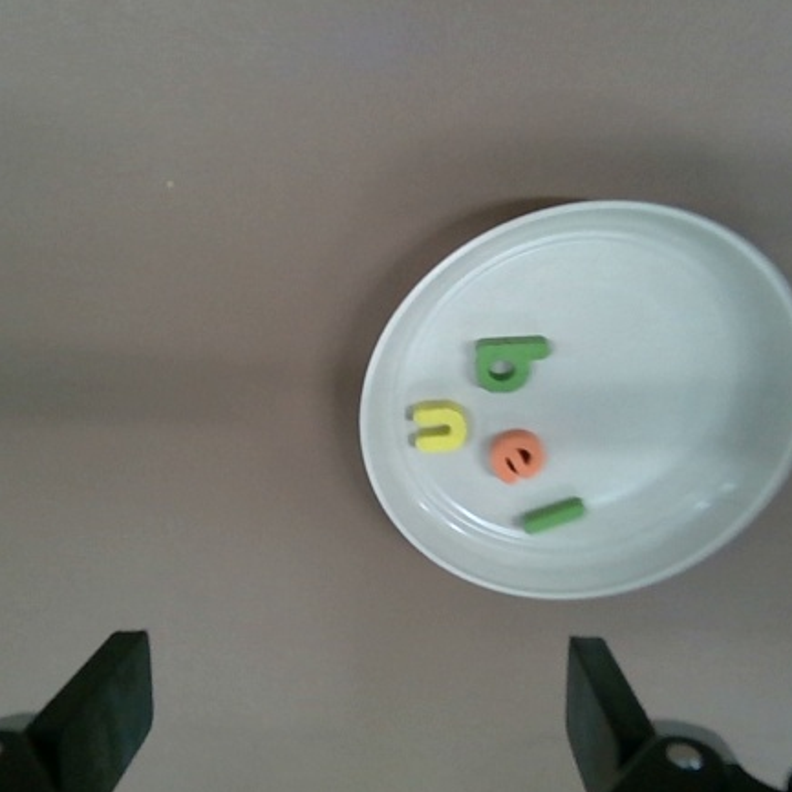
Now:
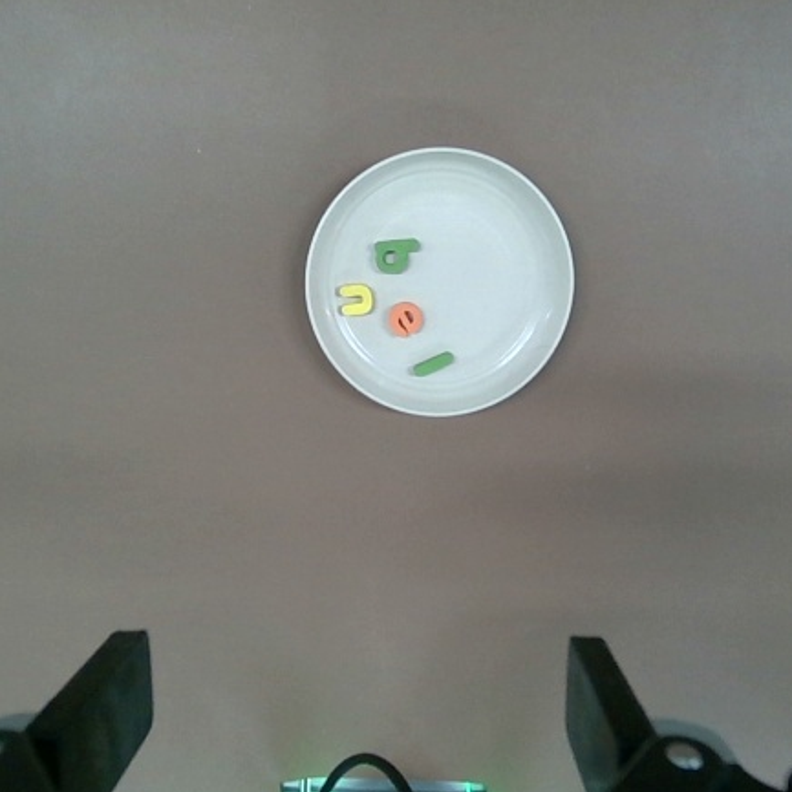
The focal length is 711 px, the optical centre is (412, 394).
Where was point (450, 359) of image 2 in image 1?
[582, 510]
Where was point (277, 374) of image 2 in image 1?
[308, 521]
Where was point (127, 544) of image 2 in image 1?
hidden
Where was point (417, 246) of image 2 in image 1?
[545, 347]
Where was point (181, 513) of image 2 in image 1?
[171, 687]
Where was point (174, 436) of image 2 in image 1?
[155, 598]
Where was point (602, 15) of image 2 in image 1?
out of view
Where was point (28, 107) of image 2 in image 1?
out of view
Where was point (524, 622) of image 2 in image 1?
out of view
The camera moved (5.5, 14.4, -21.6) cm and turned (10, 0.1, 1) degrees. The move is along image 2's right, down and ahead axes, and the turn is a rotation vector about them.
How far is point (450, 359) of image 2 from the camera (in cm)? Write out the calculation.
Same point in image 1: (582, 510)
Lens distortion: small
Without the rotation = (582, 510) rotated by (-10, -0.1, -1) degrees = (592, 639)
Disparity in y = 639 - 359 = 280 px
Pixels from centre = 639 - 394 = 245 px
Depth = (focal length · move down - pixels from centre · move ahead) / disparity = (711 · 14.4 - 245 · (-21.6)) / 280 = (10238.4 - (-5292)) / 280 = 15530.4 / 280 = 55.5 cm
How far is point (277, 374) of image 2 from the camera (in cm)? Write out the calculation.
Same point in image 1: (308, 521)
Lens distortion: small
Without the rotation = (308, 521) rotated by (-10, -0.1, -1) degrees = (305, 657)
Disparity in y = 657 - 374 = 283 px
Pixels from centre = 657 - 394 = 263 px
Depth = (focal length · move down - pixels from centre · move ahead) / disparity = (711 · 14.4 - 263 · (-21.6)) / 283 = (10238.4 - (-5680.8)) / 283 = 15919.2 / 283 = 56.3 cm
